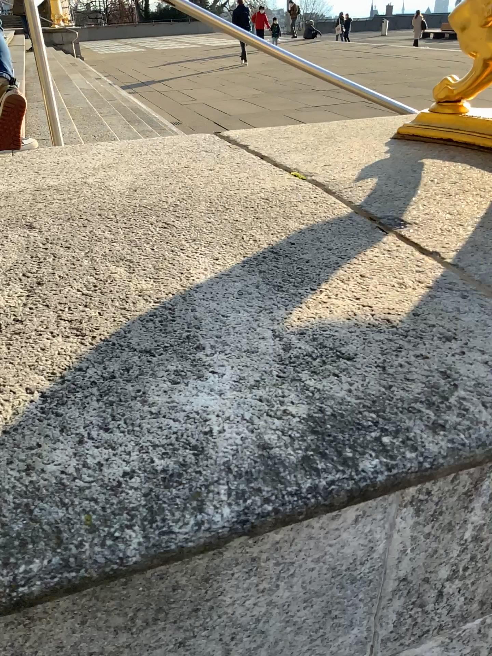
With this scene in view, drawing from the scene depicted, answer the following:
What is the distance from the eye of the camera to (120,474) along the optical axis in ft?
1.45

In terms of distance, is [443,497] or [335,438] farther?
[443,497]

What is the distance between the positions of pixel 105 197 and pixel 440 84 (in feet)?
3.10

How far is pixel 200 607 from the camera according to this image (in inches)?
24.9

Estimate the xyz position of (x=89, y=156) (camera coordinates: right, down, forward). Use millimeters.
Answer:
(-397, -421, 1391)

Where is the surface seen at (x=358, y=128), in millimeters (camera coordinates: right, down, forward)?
(348, -589, 1660)

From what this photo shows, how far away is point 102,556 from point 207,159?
109 centimetres

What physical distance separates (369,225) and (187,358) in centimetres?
45

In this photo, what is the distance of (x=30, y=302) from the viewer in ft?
2.26

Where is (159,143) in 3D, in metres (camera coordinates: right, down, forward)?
(-0.24, -0.50, 1.52)

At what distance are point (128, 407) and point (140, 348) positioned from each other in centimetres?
10

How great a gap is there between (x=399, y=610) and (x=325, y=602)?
0.53 ft

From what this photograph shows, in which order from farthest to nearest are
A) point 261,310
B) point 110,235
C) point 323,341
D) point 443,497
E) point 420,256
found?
point 110,235, point 420,256, point 443,497, point 261,310, point 323,341

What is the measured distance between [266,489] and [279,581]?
30 centimetres

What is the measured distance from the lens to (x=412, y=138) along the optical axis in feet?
4.81

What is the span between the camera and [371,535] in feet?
2.26

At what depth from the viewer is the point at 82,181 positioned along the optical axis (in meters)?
1.15

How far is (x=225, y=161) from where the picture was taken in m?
1.29

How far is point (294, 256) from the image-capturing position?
78 centimetres

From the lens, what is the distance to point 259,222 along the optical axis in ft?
2.94

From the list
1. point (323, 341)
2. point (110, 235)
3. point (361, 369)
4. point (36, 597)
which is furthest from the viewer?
point (110, 235)

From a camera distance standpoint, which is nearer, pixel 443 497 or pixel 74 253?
pixel 443 497

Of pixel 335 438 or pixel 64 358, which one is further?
pixel 64 358
